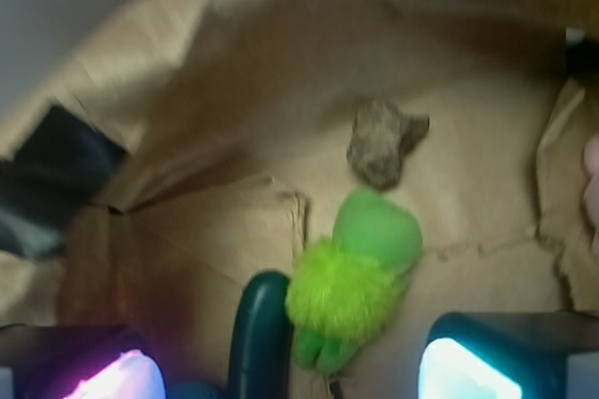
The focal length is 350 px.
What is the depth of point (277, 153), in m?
0.180
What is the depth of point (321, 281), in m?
0.137
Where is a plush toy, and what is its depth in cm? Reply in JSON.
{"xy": [351, 278], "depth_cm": 13.4}
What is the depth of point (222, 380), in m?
0.173
